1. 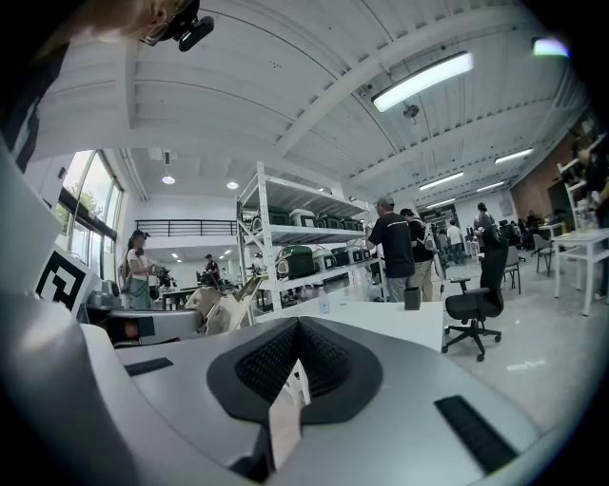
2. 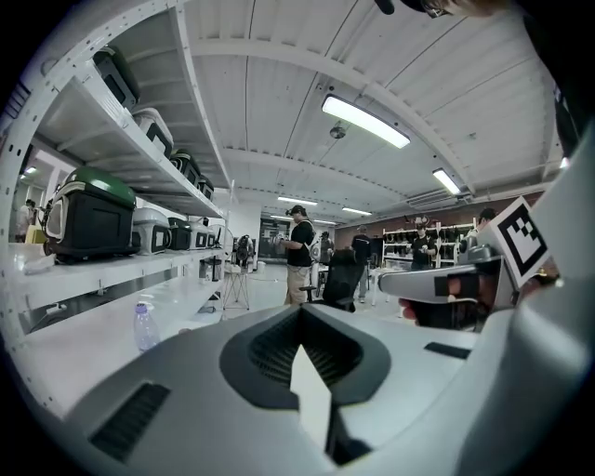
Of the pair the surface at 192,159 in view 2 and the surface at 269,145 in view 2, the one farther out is the surface at 269,145 in view 2.
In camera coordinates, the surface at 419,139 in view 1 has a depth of 167 centimeters.
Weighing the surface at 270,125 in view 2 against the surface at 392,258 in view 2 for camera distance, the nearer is the surface at 270,125 in view 2.
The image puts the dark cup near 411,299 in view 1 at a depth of 67 centimeters.
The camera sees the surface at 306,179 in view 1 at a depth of 209 centimeters.
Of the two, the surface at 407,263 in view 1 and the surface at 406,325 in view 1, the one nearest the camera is the surface at 406,325 in view 1.
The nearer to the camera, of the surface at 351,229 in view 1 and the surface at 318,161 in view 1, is the surface at 351,229 in view 1.
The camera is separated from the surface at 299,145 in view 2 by 210 centimeters.
